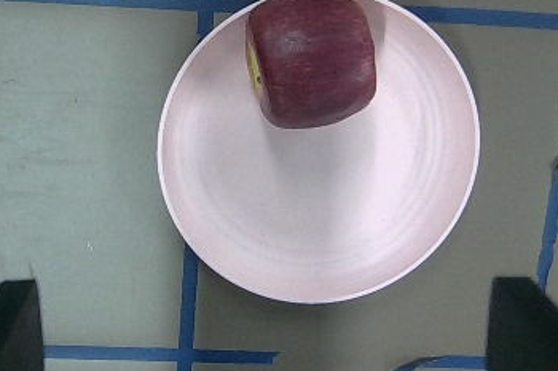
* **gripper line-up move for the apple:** 3.7 cm right, then 1.8 cm up
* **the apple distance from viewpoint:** 38.9 cm
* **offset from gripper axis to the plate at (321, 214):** 5.4 cm right, then 9.1 cm down
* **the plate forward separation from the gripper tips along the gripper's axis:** 31.7 cm
